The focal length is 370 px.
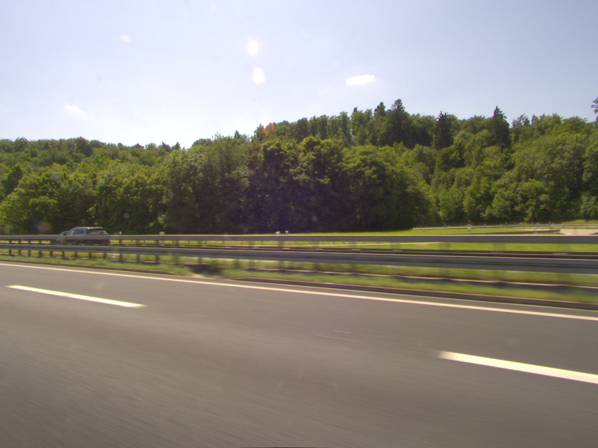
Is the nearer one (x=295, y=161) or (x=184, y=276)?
(x=184, y=276)

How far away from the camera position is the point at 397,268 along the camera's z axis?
1148cm

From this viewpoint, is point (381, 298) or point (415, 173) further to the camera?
point (415, 173)

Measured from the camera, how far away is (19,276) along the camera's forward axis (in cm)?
1252

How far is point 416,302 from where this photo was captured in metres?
8.37

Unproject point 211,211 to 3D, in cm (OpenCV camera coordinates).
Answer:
(-1339, -189, 5567)

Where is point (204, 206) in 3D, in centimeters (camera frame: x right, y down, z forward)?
(-1427, -257, 5482)

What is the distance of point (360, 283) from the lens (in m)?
10.5

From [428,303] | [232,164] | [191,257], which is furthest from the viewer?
[232,164]

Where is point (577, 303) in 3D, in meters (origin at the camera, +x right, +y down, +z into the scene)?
(5.90, 1.63, 8.03)

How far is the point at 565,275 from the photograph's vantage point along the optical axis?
29.5 ft

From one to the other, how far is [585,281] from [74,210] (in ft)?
258

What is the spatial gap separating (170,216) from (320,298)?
164 feet

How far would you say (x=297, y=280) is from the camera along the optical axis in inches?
448

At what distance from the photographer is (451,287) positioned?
9466mm

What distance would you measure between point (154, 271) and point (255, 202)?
39914 mm

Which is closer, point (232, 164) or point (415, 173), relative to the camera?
point (232, 164)

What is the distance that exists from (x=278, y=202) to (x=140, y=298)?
4594cm

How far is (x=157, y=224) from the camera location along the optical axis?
57285mm

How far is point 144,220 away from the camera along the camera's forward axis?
59299 mm

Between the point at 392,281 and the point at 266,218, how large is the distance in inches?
1770

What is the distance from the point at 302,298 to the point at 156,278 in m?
6.36

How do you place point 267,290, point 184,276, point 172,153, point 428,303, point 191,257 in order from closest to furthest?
point 428,303, point 267,290, point 184,276, point 191,257, point 172,153
